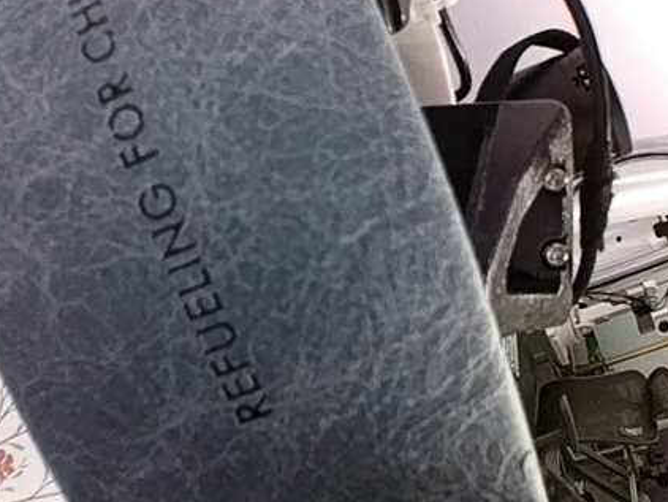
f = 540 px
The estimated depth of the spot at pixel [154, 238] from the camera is 2.4in.
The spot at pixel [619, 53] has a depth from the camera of 22.7in.
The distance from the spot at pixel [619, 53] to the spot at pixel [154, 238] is 26.9in.
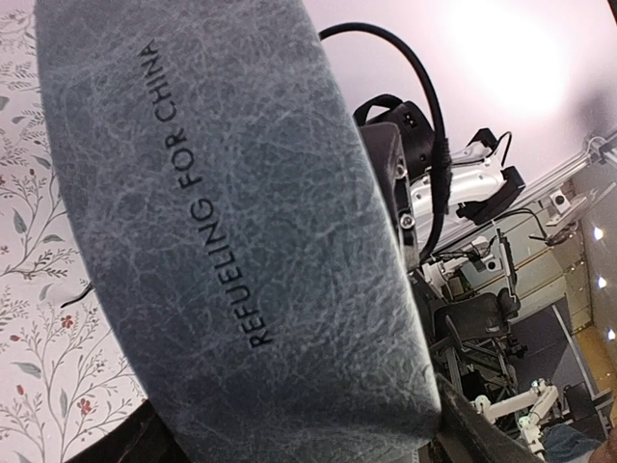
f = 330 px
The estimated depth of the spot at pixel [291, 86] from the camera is 2.5in.
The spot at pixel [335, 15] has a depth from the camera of 20.4in.
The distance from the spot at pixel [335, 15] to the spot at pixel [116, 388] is 25.8in.
